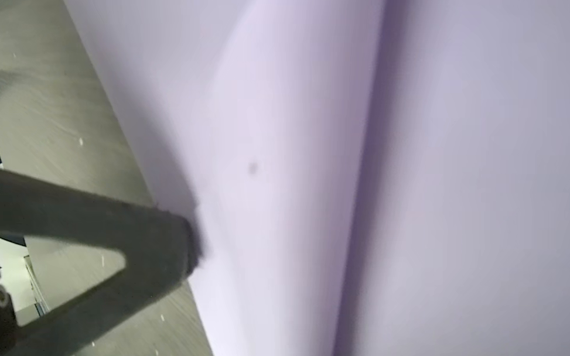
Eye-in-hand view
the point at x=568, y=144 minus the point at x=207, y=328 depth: -69 millimetres
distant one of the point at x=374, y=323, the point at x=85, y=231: the point at x=85, y=231
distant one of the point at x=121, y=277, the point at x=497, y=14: the point at x=121, y=277
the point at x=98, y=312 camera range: 86 millimetres
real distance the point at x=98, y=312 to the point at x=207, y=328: 32 millimetres
